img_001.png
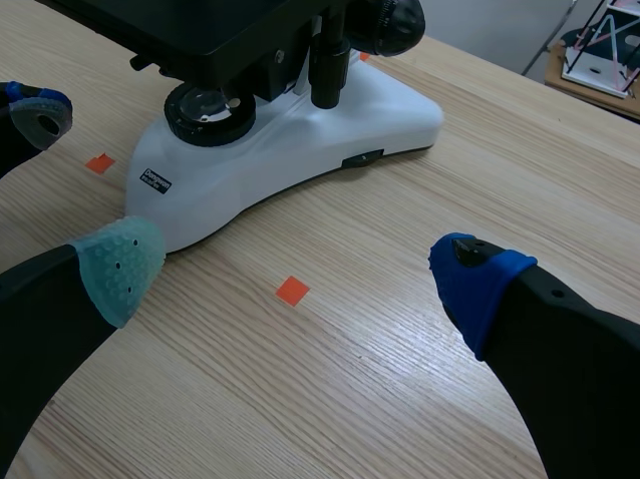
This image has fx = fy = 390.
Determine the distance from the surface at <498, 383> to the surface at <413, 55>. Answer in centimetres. About 38.5 cm.
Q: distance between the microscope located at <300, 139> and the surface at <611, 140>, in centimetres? About 35.6 cm, straight-line.
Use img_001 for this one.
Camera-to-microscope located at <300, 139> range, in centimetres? The microscope located at <300, 139> sits about 31.0 cm away.
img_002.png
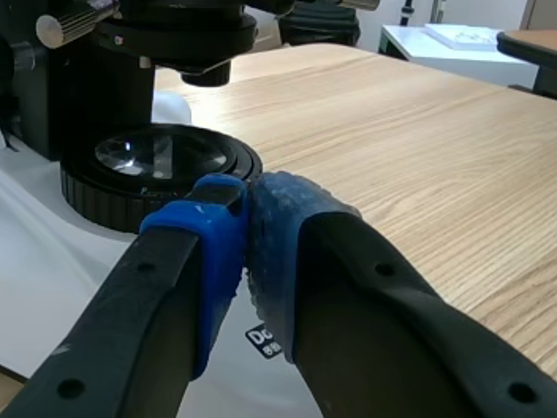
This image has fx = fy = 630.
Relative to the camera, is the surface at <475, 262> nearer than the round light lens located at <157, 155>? No.
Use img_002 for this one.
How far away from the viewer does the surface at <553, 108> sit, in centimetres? Approximately 62.0 cm.
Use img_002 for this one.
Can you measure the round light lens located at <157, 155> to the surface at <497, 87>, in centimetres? Somewhere around 55.4 cm.
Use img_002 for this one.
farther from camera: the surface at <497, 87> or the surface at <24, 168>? It's the surface at <497, 87>.
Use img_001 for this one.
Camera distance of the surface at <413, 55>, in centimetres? I'd estimate 47.6 cm.
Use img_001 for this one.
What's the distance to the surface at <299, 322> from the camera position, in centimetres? That's 29.3 cm.
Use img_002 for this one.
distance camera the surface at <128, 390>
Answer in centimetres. Estimated at 6.8 cm.
